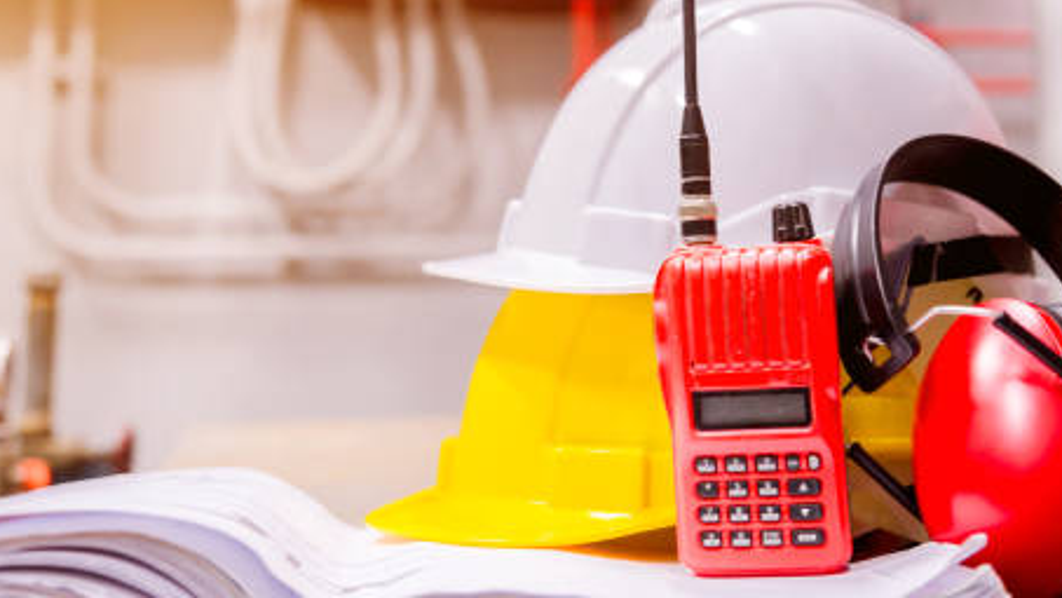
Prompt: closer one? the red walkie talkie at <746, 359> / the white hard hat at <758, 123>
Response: the red walkie talkie

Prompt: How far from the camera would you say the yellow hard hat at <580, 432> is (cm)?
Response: 83 cm

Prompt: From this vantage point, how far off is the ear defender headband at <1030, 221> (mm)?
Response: 811 mm

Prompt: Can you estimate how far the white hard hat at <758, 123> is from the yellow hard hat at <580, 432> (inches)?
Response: 6 in

